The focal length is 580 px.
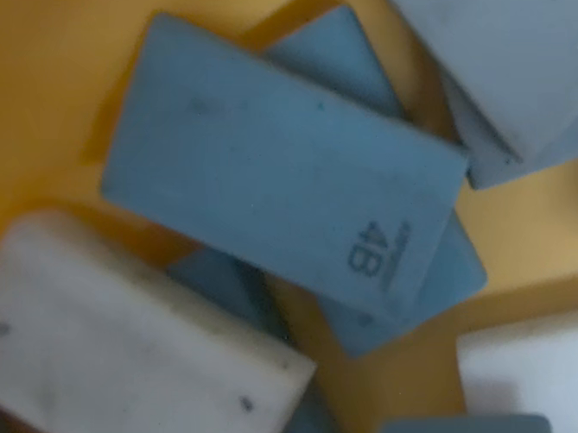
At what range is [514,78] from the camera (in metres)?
0.080

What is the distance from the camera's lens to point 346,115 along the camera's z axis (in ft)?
0.282

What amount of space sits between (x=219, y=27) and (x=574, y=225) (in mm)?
68

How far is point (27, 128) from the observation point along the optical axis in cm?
11.0

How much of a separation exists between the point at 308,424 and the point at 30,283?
0.049 metres

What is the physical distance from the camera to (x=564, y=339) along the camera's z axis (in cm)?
8.9

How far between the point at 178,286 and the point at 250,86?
3.6 centimetres

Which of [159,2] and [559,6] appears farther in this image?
[159,2]

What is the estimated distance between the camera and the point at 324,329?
0.111 metres

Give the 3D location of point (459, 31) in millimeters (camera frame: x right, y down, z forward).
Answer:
(25, -25, 81)

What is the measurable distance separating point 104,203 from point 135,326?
23 mm

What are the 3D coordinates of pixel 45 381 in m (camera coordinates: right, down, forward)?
(-0.036, 0.025, 0.111)

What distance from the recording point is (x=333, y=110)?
0.284 feet

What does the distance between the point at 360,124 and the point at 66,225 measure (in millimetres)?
55

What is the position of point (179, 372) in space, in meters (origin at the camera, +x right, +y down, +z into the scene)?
(-0.015, 0.023, 0.103)

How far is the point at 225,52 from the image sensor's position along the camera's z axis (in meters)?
0.091

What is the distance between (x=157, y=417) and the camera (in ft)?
0.342

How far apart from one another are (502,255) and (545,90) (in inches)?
1.23

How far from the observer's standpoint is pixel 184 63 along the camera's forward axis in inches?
3.66
